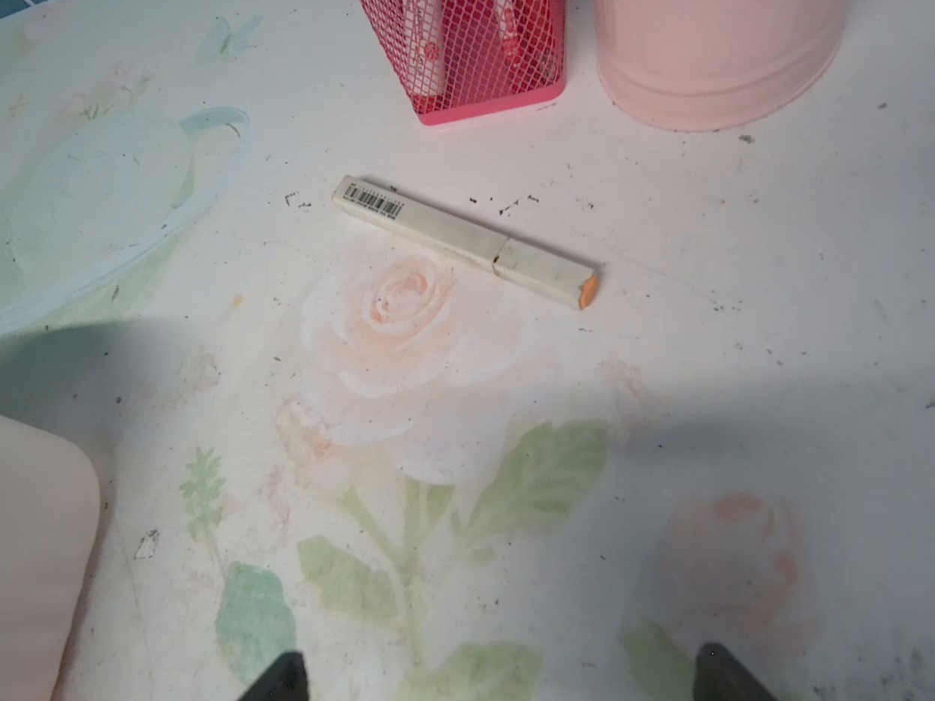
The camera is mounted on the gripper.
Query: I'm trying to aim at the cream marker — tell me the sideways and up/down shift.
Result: 0.5 inches left, 1.7 inches up
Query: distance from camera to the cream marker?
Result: 8.1 inches
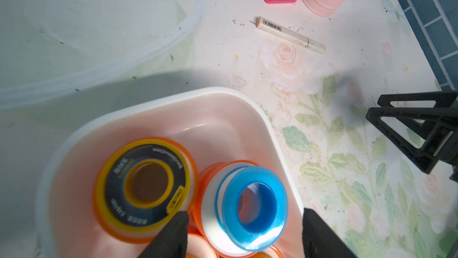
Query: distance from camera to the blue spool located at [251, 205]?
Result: 6.0 inches
